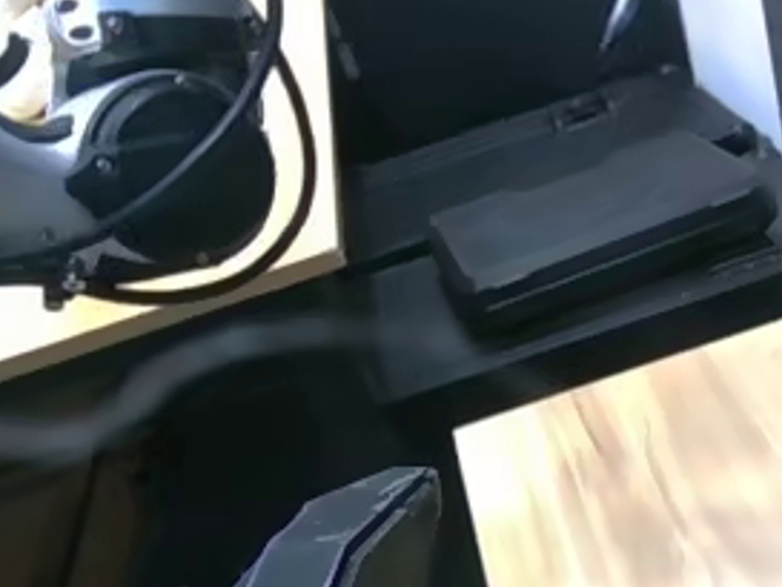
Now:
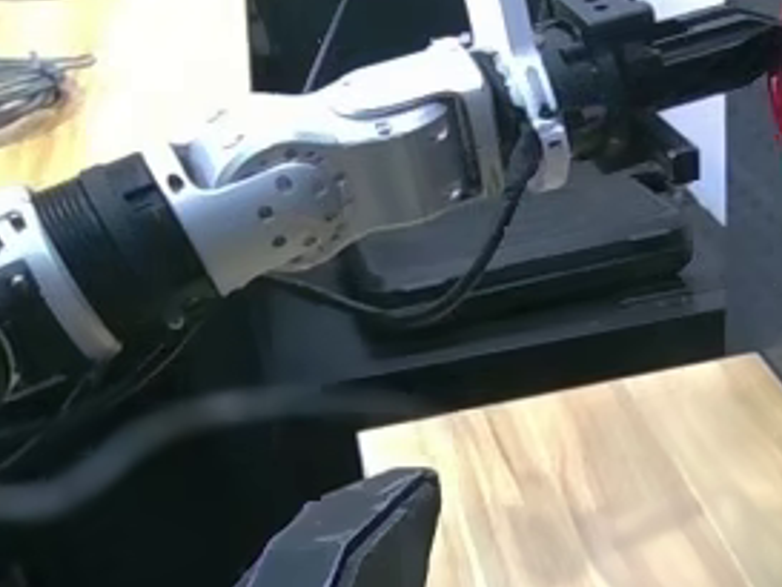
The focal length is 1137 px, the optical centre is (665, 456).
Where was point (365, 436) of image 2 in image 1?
[460, 434]
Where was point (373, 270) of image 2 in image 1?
[465, 272]
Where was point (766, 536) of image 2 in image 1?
out of view
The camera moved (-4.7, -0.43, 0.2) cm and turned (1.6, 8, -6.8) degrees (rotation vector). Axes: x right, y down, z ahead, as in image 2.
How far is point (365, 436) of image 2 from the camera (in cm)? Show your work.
Match in image 1: (460, 434)
Lens distortion: small
With the camera's turn undone = (460, 434) rotated by (-1.6, -8, 6.8) degrees = (294, 431)
Parallax in x = 294 - 365 = -71 px
Pixels from centre = 294 - 665 = -371 px
Depth = (focal length · move right - pixels from centre · move ahead) / parallax = (1137 · (-4.7) - (-371) · 0.2) / (-71) = (-5343.9 - (-74.2)) / (-71) = -5269.7 / (-71) = 74.2 cm
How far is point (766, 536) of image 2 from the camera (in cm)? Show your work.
Match in image 1: out of view, so can't triangulate
Depth by eye ≈ 65.8 cm
